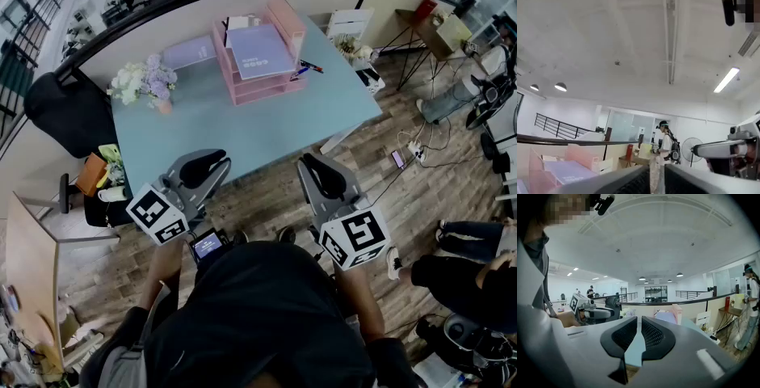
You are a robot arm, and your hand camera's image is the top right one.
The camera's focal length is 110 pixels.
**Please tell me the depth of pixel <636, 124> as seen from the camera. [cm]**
530.5 cm

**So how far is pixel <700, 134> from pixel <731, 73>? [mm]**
2546 mm

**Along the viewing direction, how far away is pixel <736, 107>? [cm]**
328.7 cm

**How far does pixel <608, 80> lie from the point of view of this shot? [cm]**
489.5 cm

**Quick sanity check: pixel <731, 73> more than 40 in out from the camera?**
yes

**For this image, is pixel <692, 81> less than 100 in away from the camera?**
no

